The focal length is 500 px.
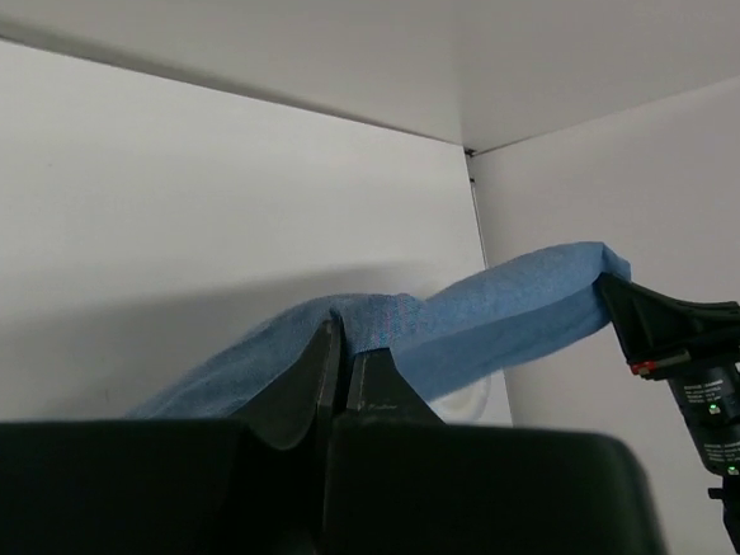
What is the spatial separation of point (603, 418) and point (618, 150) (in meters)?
0.49

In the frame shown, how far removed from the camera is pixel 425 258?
837 millimetres

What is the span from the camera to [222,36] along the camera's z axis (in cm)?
47.3

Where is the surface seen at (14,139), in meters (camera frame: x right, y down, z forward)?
(-0.297, -0.116, 0.413)

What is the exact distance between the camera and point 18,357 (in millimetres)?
390

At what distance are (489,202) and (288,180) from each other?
551 millimetres

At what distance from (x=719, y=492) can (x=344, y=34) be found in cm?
55.8

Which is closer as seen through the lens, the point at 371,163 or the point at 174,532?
the point at 174,532

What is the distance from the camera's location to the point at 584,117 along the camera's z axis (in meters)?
0.89

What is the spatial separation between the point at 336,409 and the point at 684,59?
790 millimetres

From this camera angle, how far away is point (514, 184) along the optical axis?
1016mm

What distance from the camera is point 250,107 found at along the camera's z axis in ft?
1.99

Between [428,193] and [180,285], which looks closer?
[180,285]

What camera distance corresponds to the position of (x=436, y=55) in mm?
568

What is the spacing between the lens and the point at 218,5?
0.42 m

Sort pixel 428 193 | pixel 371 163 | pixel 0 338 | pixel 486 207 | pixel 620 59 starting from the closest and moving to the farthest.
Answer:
pixel 0 338 < pixel 620 59 < pixel 371 163 < pixel 428 193 < pixel 486 207

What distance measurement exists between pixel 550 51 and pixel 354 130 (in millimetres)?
288

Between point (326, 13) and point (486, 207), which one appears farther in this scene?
point (486, 207)

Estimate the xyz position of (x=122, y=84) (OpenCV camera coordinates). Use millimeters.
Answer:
(-244, -191, 489)

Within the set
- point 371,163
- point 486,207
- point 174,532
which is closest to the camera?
point 174,532

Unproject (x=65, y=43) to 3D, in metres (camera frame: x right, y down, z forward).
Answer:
(-0.277, -0.213, 0.450)

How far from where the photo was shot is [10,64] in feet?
1.38

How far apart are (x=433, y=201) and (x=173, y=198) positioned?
0.49 metres
